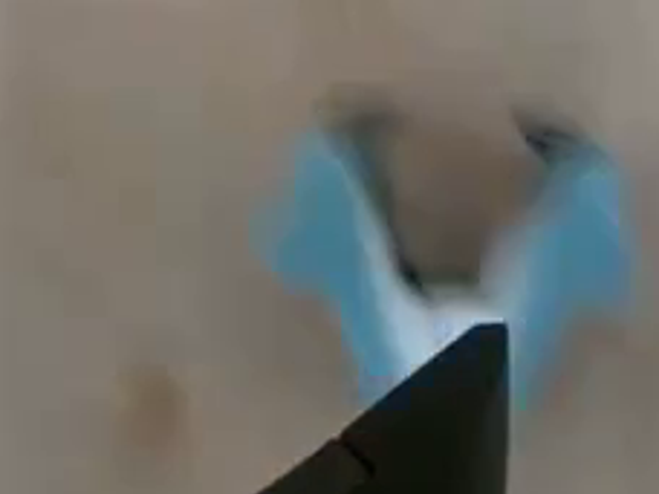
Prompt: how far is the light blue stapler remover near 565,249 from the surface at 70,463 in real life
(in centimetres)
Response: About 9.1cm

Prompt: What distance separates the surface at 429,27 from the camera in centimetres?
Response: About 15.3cm

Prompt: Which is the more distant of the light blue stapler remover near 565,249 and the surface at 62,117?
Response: The surface at 62,117

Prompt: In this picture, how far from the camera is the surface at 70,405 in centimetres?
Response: About 17.0cm

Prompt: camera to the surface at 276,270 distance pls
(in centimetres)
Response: About 16.1cm

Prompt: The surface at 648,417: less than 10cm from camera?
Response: Nope

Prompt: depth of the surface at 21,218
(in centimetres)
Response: About 16.9cm

